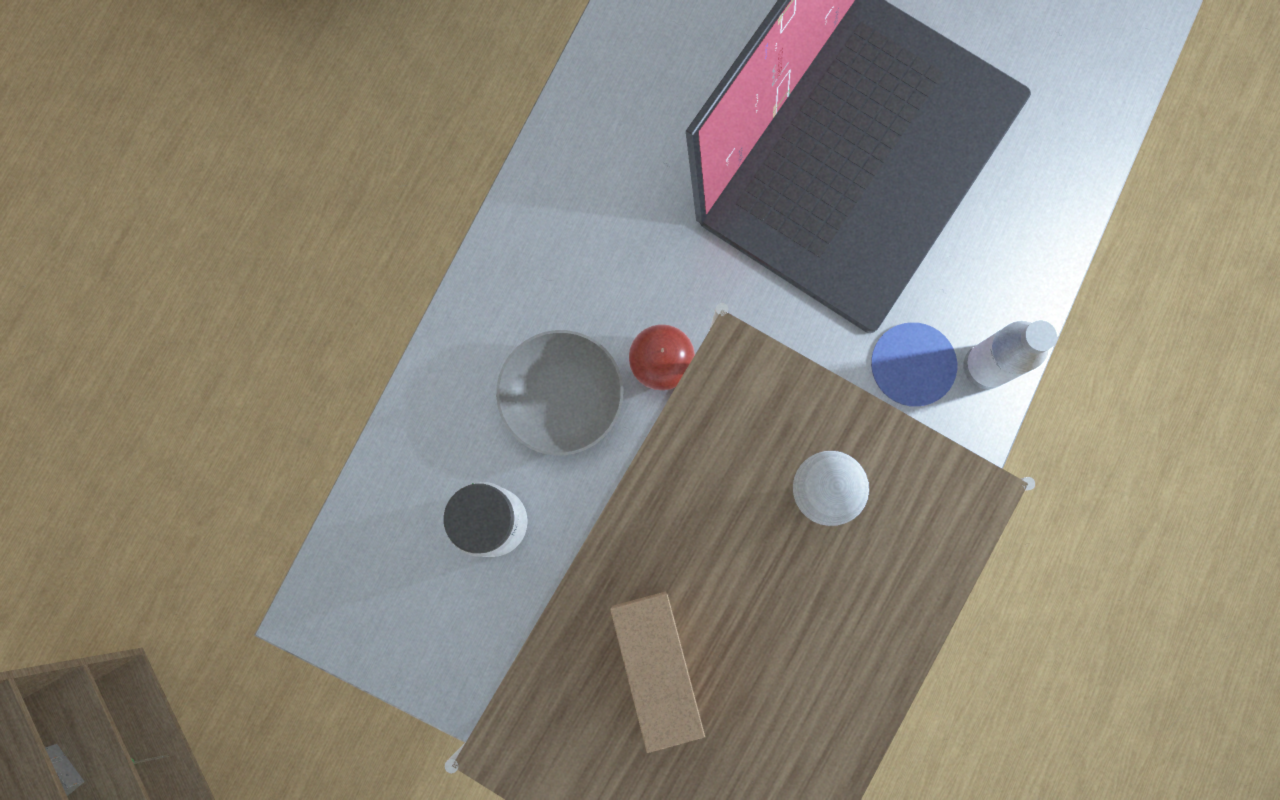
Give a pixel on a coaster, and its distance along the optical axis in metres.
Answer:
(914, 364), 1.113 metres

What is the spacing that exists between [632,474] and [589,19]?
0.632 m

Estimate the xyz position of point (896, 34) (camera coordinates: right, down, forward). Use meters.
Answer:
(0.294, -0.419, 1.165)

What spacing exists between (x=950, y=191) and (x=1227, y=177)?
1.212 meters

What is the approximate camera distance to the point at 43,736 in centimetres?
164.6

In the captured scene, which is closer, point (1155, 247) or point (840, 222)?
point (840, 222)

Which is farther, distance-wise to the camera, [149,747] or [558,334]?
[149,747]

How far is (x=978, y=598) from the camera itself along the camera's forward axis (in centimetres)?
188.3

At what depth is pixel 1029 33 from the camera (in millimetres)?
1177

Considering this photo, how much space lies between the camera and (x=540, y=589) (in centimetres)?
108.0

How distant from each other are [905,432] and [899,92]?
51.7 cm

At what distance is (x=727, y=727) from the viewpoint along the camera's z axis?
2.532 ft

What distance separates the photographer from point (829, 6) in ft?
3.557

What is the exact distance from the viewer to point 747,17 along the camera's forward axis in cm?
118.1

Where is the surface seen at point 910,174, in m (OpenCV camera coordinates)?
(0.303, -0.253, 1.138)

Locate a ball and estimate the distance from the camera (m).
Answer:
[830, 488], 0.744 m

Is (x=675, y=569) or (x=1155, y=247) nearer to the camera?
(x=675, y=569)

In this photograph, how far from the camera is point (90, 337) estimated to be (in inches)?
77.38

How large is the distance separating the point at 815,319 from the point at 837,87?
0.269 m
